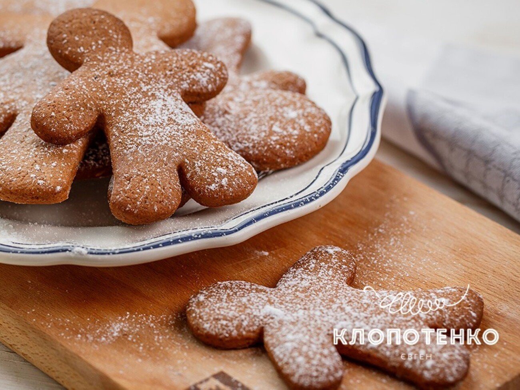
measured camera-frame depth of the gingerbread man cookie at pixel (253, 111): 40.9 centimetres
